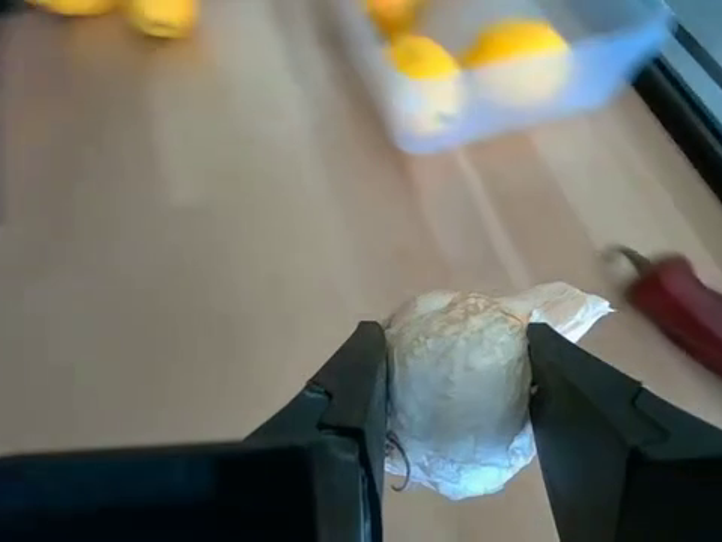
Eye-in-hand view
Report the point-to-point distance between pixel x=375, y=79 and pixel x=254, y=274. Report lengths in inches. A rough figure will do. Tell me briefly. Answer: Around 6in.
Tell which is farther away: pixel x=24, y=113 or pixel x=417, y=408. Tell me briefly. Answer: It would be pixel x=24, y=113.
How far is pixel x=417, y=408 to pixel x=24, y=113 in inches? A rough figure will do. Tell me briefly. Answer: Best guess: 14in.
Is pixel x=670, y=328 further away from the camera than pixel x=458, y=130? Reply YES or NO. Answer: NO.
Checking: how far is pixel x=638, y=222 from my camera right now in inches? A rough figure will do. Tell me briefly. Answer: That's 11in.
What's the z-distance of pixel x=254, y=274 from the camera in inches? A rough figure will do. Tell me briefly. Answer: 11in from the camera.
Estimate how far from the lens pixel x=375, y=79 is. Report lengths in inches. A rough figure will do. Tell me briefly. Answer: Maybe 12in.
